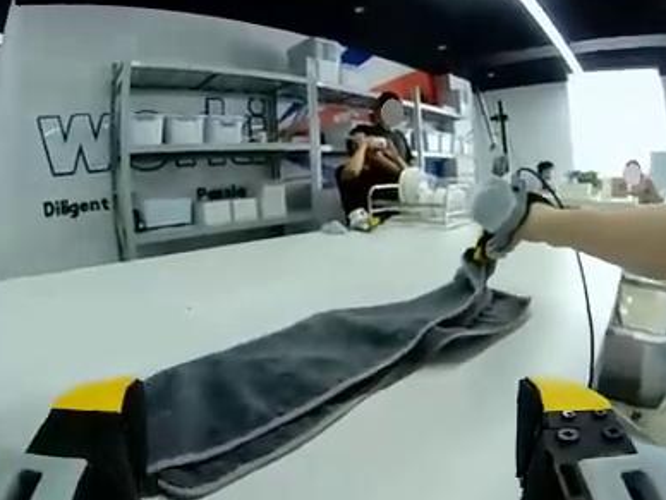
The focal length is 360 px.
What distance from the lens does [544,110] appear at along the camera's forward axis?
203.68 inches

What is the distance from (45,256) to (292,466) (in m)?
2.743

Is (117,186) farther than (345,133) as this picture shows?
No

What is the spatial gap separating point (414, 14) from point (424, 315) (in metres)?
3.977

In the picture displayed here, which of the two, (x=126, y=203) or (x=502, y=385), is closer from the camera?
(x=502, y=385)

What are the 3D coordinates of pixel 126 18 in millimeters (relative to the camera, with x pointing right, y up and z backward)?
(-1718, 1878, -2183)

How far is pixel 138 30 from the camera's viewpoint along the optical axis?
7.490 ft

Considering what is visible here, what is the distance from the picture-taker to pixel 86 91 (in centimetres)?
210.6

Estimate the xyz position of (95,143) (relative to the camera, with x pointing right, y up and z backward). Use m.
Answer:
(-1.796, 0.771, -2.228)

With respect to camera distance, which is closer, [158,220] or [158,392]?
[158,392]

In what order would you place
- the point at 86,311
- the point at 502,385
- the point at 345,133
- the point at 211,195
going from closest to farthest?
the point at 502,385 → the point at 86,311 → the point at 211,195 → the point at 345,133

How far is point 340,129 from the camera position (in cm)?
338.8

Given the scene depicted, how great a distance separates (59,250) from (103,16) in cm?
189.6

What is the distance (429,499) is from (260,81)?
3012 mm

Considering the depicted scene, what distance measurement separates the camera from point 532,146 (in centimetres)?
544.7

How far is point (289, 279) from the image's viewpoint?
81.5cm

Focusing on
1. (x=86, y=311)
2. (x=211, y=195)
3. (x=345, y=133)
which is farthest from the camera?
(x=345, y=133)

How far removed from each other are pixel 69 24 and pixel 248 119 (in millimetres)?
1880

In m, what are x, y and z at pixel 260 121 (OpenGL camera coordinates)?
(-0.687, 1.202, -3.214)

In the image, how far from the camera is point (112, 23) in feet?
6.941

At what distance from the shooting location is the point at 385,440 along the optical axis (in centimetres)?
27.5

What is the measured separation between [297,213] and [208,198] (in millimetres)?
780

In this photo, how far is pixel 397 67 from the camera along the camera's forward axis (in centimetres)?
460.2
